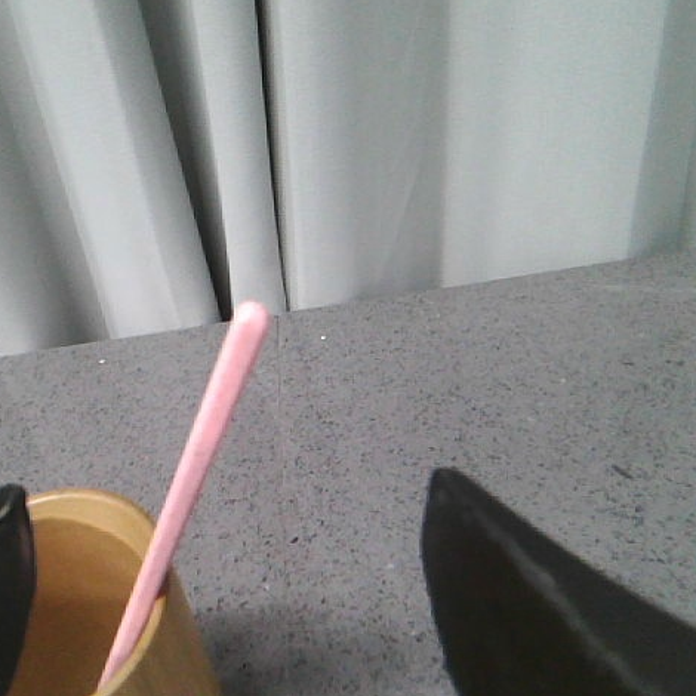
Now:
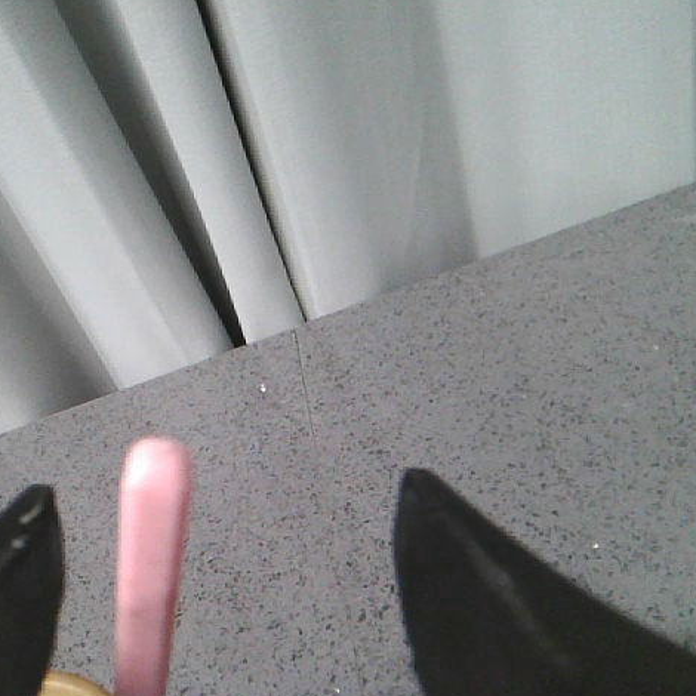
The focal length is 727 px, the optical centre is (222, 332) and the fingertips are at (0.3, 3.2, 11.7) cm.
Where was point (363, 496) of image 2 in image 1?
[311, 454]
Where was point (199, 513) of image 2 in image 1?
[174, 445]
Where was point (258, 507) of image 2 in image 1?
[224, 449]
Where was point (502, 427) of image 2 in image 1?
[431, 419]
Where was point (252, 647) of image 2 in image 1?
[204, 550]
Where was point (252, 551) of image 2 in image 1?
[214, 481]
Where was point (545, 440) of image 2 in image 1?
[463, 435]
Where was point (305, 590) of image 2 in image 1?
[253, 514]
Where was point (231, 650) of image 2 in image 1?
[186, 549]
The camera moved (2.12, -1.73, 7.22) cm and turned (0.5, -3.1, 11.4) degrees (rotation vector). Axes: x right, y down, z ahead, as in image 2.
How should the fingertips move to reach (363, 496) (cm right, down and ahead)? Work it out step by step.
In image 1: (311, 454)
Lens distortion: small
With the camera's turn undone = (311, 454) rotated by (-0.5, 3.1, -11.4) degrees = (374, 437)
Disparity in y = 437 - 496 = -59 px
Pixels from centre = 437 - 332 = 105 px
Depth = (focal length · move down - pixels from centre · move ahead) / disparity = (727 · (-1.73) - 105 · 7.22) / (-59) = (-1257.71 - 758.1) / (-59) = -2015.81 / (-59) = 34.2 cm
Right of the camera = (x - centre x) · depth / focal length = (363 - 222) · 34.2 / 727 = 6.6 cm
Down from the camera = (y - centre y) · depth / focal length = (496 - 332) · 34.2 / 727 = 7.7 cm
Offset = (right, down, depth) - fingertips = (6.6, 7.7, 34.2) - (0.3, 3.2, 11.7) = (6.3, 4.5, 22.5) cm
Between the fingers? no
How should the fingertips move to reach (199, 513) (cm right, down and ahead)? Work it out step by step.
In image 1: (174, 445)
Lens distortion: small
With the camera's turn undone = (174, 445) rotated by (-0.5, 3.1, -11.4) degrees = (237, 455)
Disparity in y = 455 - 513 = -58 px
Pixels from centre = 455 - 332 = 123 px
Depth = (focal length · move down - pixels from centre · move ahead) / disparity = (727 · (-1.73) - 123 · 7.22) / (-58) = (-1257.71 - 888.06) / (-58) = -2145.77 / (-58) = 37.0 cm
Right of the camera = (x - centre x) · depth / focal length = (199 - 222) · 37.0 / 727 = -1.2 cm
Down from the camera = (y - centre y) · depth / focal length = (513 - 332) · 37.0 / 727 = 9.2 cm
Offset = (right, down, depth) - fingertips = (-1.2, 9.2, 37.0) - (0.3, 3.2, 11.7) = (-1.5, 6.0, 25.3) cm
Between the fingers? no
